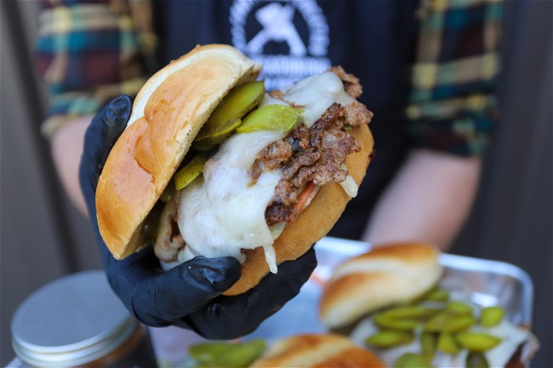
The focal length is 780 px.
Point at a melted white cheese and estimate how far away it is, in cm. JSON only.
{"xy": [230, 189], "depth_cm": 34.3}
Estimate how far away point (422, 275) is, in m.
0.489
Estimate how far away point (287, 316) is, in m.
0.504
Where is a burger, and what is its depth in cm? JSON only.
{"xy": [234, 164], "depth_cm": 34.4}
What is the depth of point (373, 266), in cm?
49.7
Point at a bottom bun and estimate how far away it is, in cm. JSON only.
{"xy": [308, 218], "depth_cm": 34.8}
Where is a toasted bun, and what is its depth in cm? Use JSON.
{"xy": [162, 137], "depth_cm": 33.3}
